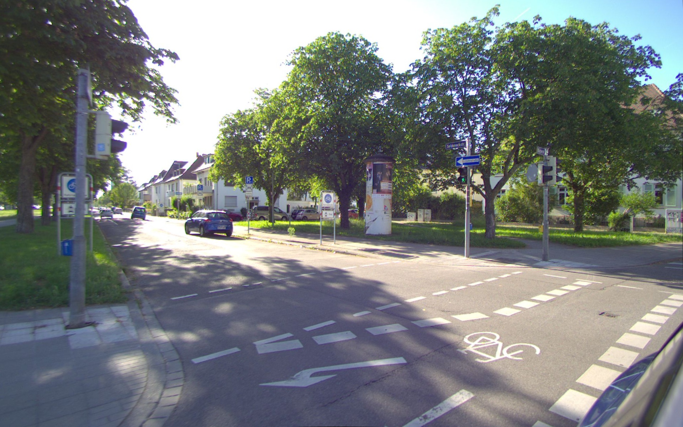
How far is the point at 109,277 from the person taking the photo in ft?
22.1

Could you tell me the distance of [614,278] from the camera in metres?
7.83

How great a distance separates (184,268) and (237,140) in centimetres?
2086

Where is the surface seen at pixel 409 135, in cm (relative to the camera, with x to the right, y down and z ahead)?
(303, -298, 1480)

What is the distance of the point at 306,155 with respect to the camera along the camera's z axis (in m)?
20.7

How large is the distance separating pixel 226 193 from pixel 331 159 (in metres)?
32.1

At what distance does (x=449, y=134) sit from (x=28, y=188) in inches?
813

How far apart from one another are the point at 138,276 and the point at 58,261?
2.08m

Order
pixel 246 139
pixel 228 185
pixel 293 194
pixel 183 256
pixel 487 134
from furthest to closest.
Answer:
1. pixel 293 194
2. pixel 228 185
3. pixel 246 139
4. pixel 487 134
5. pixel 183 256

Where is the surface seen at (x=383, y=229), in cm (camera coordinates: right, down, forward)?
(236, 97, 1782)

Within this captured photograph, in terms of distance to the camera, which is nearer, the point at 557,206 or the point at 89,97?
the point at 89,97

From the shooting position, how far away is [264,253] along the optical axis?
1140 cm

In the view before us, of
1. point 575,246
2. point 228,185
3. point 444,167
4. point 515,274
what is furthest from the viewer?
point 228,185

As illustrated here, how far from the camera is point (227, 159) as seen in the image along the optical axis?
29300mm

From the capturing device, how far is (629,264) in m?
10.0

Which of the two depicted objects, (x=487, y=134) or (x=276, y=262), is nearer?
(x=276, y=262)

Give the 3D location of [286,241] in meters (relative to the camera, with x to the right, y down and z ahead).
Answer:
(-2.29, 1.37, 16.01)

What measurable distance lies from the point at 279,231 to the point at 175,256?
33.6 feet

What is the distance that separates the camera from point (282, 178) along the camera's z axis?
28459 millimetres

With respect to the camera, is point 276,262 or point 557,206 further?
point 557,206

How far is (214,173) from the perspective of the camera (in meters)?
30.2

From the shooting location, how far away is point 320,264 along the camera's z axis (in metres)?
9.29

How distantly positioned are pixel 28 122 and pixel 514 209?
116 ft
